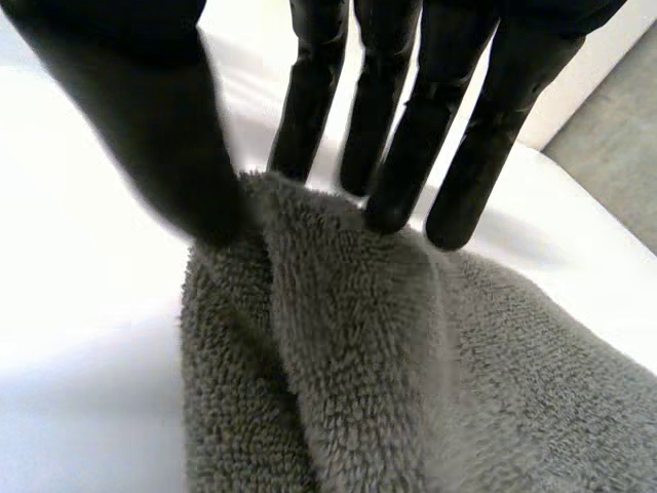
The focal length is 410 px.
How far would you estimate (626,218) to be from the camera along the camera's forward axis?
0.670 m

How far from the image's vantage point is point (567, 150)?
79.2 centimetres

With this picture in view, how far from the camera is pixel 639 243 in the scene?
629 millimetres

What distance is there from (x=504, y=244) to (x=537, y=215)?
0.459 feet

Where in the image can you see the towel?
(309, 307)

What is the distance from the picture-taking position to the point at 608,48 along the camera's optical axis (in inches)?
27.49

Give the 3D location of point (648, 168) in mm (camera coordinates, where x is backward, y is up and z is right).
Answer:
(-654, 121, 528)

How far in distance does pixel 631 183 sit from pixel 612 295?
0.316 meters

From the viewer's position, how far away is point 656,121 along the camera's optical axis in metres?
0.658

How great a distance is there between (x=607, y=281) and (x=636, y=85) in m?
0.428

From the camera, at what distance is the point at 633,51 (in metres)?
0.710

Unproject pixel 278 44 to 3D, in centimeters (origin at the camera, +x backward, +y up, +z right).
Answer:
(-69.4, 34.2, -8.0)

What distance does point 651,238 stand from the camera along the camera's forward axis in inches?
24.84

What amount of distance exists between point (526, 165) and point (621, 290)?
0.924 feet

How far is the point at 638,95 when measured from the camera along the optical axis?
69.2 cm
